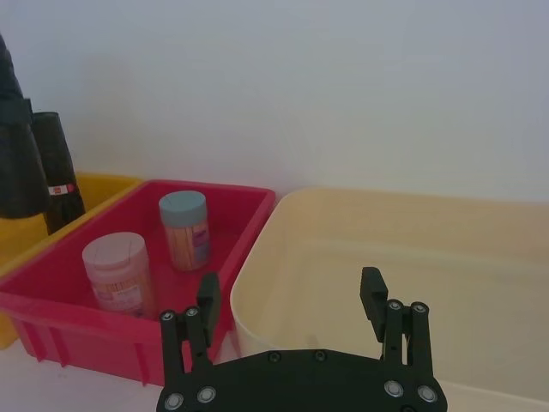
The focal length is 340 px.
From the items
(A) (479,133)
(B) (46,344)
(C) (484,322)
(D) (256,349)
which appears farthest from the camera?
(A) (479,133)

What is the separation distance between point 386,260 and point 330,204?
0.089 meters

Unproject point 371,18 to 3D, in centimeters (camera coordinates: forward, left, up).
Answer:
(31.3, -9.0, 17.6)

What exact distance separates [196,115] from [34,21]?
0.220 m

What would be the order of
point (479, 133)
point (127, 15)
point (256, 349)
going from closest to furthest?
point (256, 349) < point (479, 133) < point (127, 15)

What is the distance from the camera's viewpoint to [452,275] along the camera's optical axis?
1.153 feet

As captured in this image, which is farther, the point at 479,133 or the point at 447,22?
the point at 479,133

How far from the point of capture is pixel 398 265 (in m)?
0.370

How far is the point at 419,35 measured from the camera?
1.013ft

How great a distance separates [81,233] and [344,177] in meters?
0.285

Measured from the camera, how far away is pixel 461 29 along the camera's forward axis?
29.6cm

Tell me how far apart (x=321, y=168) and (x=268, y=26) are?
162 mm

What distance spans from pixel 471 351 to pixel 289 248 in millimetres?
198

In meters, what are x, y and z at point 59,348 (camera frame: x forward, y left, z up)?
(0.253, 0.164, -0.109)

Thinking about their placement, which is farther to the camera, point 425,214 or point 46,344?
point 425,214

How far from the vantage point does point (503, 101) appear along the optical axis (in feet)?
1.032

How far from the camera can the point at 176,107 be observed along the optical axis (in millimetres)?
407

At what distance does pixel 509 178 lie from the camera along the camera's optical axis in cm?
34.5

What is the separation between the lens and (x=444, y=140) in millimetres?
347

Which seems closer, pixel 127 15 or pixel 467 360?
pixel 467 360

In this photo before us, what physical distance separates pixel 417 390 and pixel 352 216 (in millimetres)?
300

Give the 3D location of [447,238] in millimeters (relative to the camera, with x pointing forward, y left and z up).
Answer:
(380, -194, -37)

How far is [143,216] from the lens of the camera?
0.419 m
